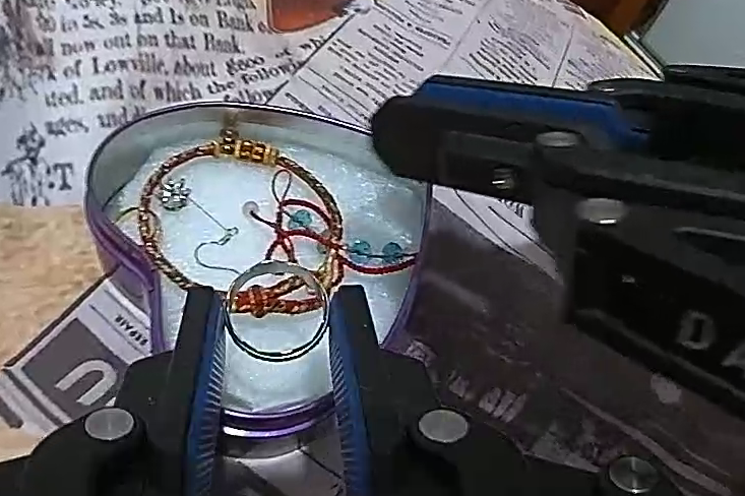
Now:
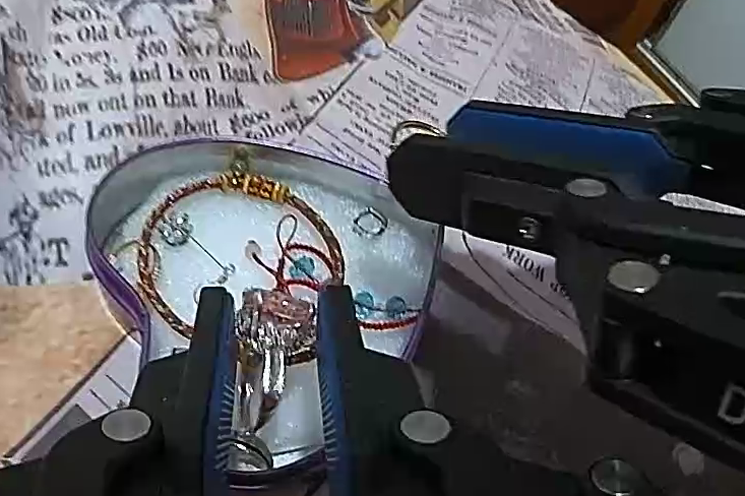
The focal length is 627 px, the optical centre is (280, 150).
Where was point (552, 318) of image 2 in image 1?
[531, 251]
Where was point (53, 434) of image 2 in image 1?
[53, 344]
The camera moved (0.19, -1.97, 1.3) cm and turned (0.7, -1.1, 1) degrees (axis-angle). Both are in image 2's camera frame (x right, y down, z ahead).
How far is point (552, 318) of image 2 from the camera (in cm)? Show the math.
Match in image 1: (531, 251)
Lens distortion: too large to triangulate
Depth ~ 18.8 cm
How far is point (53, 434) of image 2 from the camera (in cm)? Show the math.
Match in image 1: (53, 344)
Lens distortion: too large to triangulate
Depth ~ 15.0 cm
